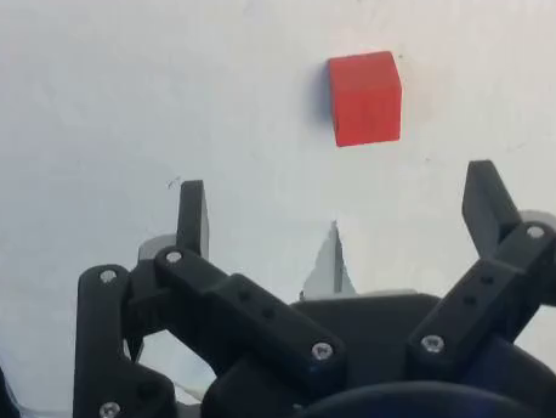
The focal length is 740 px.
### Report the point-to-point distance between the red cube seen at (364, 97) and the white cloth seen at (98, 107). (Unit: centimeters)
Around 21.7cm.

### Quick one: is the red cube under 11cm wide? Return a boolean.
True

